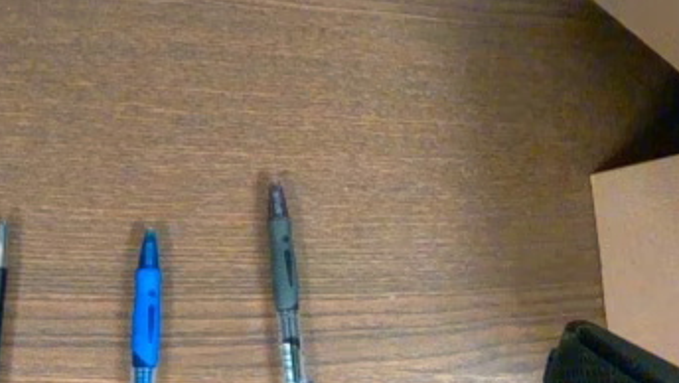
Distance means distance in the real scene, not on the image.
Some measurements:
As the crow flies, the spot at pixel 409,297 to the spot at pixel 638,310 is 3.9 inches.
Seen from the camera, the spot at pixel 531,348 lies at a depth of 12.6 inches.
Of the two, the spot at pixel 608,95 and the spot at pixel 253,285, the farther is the spot at pixel 608,95.
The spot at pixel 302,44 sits 12.3 inches from the camera.
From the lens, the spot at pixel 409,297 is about 12.1 inches away.
